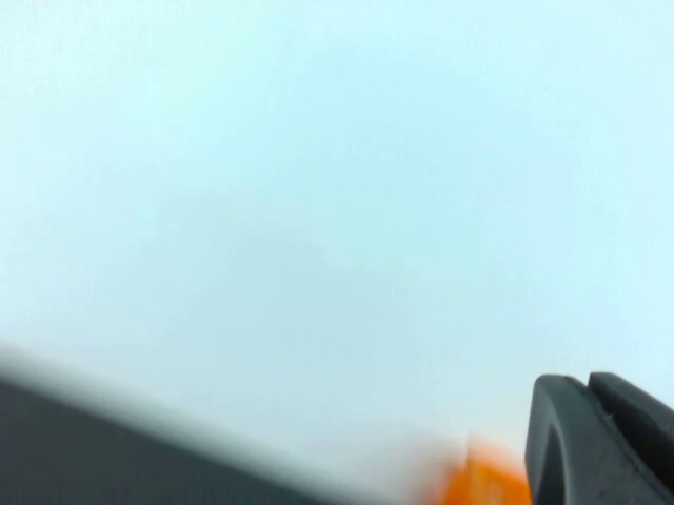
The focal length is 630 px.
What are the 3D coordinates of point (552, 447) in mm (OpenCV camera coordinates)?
(34, 29, 98)

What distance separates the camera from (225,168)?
52.5cm

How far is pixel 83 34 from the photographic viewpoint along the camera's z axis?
0.494 m

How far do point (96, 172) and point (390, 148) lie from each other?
24.1 cm

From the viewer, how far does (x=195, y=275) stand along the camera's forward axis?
0.553 metres

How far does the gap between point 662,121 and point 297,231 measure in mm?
318

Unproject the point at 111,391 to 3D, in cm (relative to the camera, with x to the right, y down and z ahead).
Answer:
(-20.4, 12.0, 58.8)

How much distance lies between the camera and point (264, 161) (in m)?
0.525

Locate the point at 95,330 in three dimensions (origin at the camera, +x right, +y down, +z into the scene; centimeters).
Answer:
(-21.1, 6.2, 56.8)

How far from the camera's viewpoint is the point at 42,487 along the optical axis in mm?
483

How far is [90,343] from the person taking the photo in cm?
57.2

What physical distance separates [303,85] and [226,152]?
0.270 feet

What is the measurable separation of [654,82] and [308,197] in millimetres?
299

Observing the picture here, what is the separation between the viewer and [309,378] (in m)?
0.592

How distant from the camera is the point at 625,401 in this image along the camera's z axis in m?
0.098

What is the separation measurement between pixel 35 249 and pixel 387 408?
1.132 feet

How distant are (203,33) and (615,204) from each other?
372 millimetres

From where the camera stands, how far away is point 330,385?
596 millimetres
